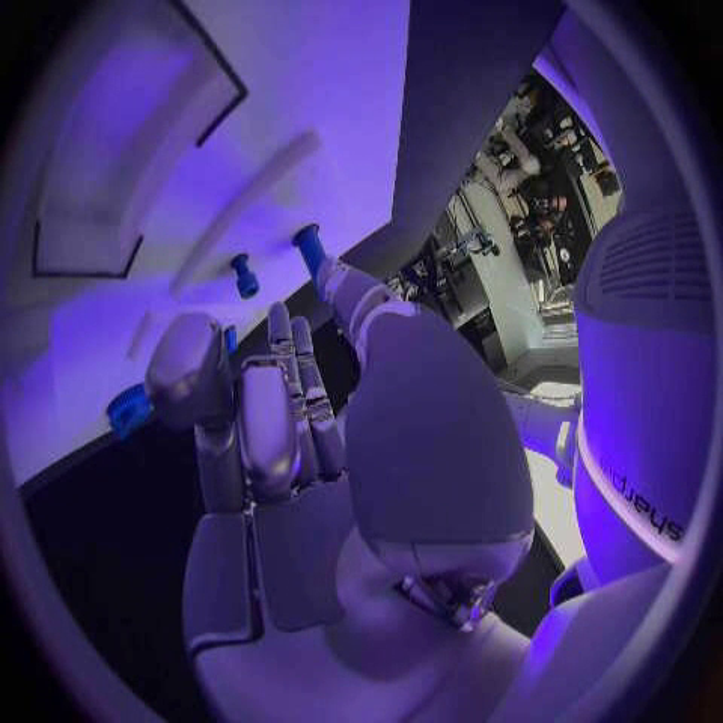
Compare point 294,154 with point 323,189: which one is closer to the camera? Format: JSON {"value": "point 294,154"}
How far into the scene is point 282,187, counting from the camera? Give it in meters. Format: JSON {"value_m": 0.084}
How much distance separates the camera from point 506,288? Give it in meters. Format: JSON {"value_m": 2.365}
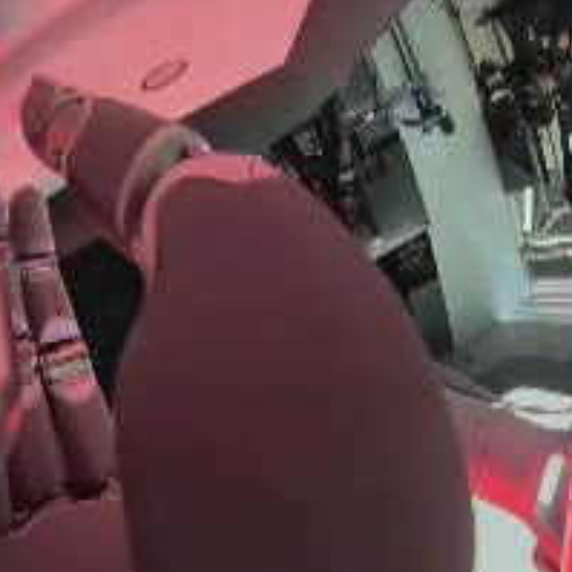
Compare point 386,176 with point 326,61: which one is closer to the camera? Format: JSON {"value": "point 326,61"}
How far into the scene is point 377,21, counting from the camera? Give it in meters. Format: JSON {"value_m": 0.295}
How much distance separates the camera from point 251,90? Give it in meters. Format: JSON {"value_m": 0.290}
